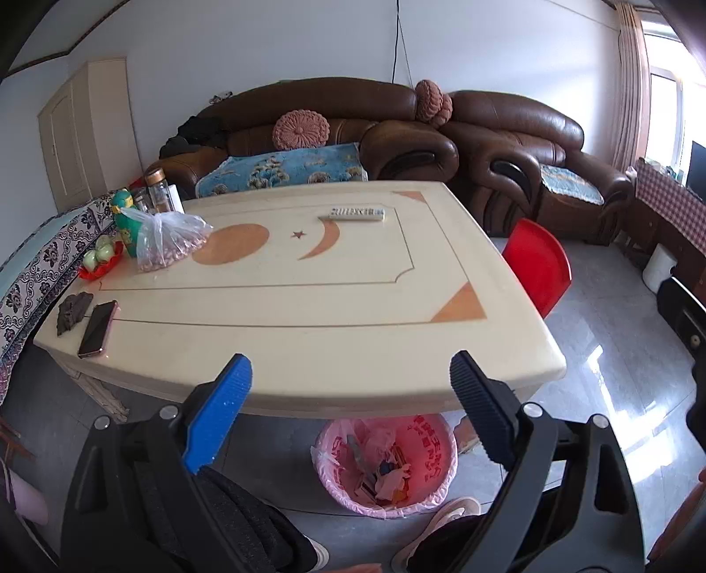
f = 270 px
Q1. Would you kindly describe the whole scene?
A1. This is a living room with a large cream table in the middle, holding a few everyday items such as bottles and a clear plastic bag. Brown leather sofas stand along the back wall, and a window lets in light on the right. Two gripper arms reach in from the bottom of the view, near a lined waste bin on the grey tiled floor.

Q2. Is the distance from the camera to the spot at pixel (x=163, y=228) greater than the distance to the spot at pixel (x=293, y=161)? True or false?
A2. false

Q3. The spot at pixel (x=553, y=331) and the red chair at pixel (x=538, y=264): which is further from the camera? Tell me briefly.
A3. The spot at pixel (x=553, y=331), by depth.

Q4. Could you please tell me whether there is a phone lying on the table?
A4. Yes, there is.

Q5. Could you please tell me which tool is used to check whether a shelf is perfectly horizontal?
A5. A spirit level.

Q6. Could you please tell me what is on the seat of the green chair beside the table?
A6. The chair beside the table is red, not green, and nothing can be seen on its seat from here.

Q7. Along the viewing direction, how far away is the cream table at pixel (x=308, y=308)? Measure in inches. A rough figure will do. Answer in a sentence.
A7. The cream table at pixel (x=308, y=308) sits about 17 inches away.

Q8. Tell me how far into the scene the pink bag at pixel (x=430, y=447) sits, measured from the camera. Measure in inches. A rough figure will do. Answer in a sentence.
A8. I'd say 19 inches.

